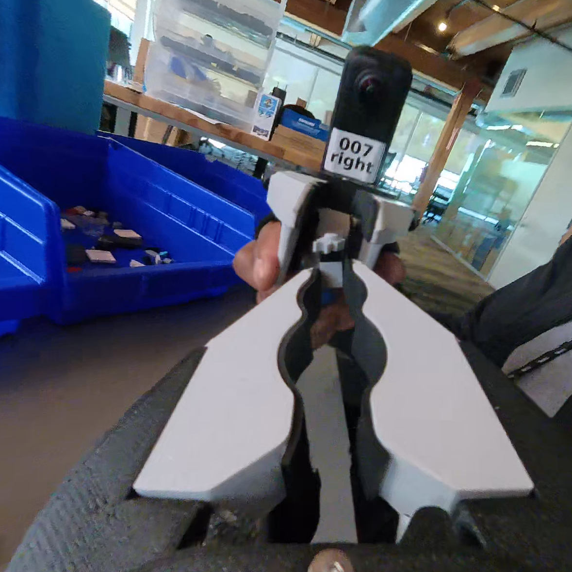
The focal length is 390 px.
<question>I'm trying to figure out if the spot at pixel (548,472) or the spot at pixel (318,403) is closer to the camera. Which?</question>
<answer>the spot at pixel (548,472)</answer>
<question>Could you estimate how far the spot at pixel (186,40) is from the camera?</question>
<answer>~1.569 metres</answer>
<question>which of the spot at pixel (384,82) and the spot at pixel (373,376) does the camera see from farther away</question>
<answer>the spot at pixel (384,82)</answer>
<question>I'm wondering how far the spot at pixel (318,403) is from the spot at pixel (548,472).</question>
<answer>~0.292 metres</answer>
<question>Quick sanity check: the spot at pixel (403,215) more than 0.08 metres out from the camera?</question>
<answer>yep</answer>
